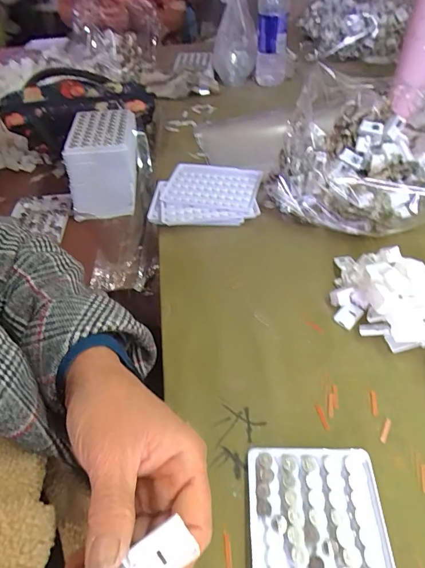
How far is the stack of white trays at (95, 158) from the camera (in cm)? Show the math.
Opposite edges: (99, 110), (99, 219)
Actual size ≈ 17.3 cm
Size in pixels = 219 − 110 = 109 px
Focal length ≈ 380 px
Distance = focal length × actual size ÷ size in pixels = 380 × 17.3 ÷ 109 = 60.3 cm
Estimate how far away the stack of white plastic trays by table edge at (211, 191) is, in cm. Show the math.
Opposite edges: (147, 212), (260, 212)
Actual size ≈ 16.0 cm
Size in pixels = 260 − 147 = 113 px
Distance = focal length × actual size ÷ size in pixels = 380 × 16.0 ÷ 113 = 53.8 cm
